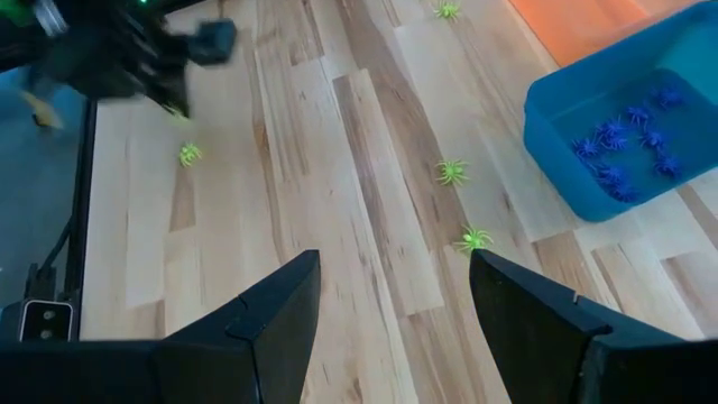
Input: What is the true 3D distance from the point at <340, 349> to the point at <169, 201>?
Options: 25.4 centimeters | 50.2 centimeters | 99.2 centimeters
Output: 25.4 centimeters
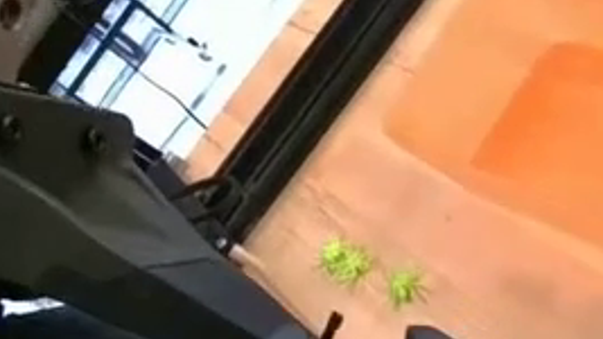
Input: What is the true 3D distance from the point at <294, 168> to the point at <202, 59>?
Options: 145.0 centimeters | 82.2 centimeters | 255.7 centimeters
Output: 255.7 centimeters
